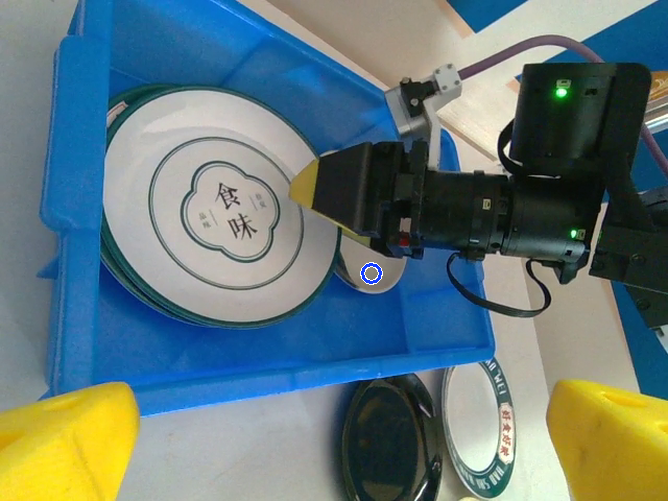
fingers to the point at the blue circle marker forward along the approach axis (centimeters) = 30.1
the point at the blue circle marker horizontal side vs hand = right
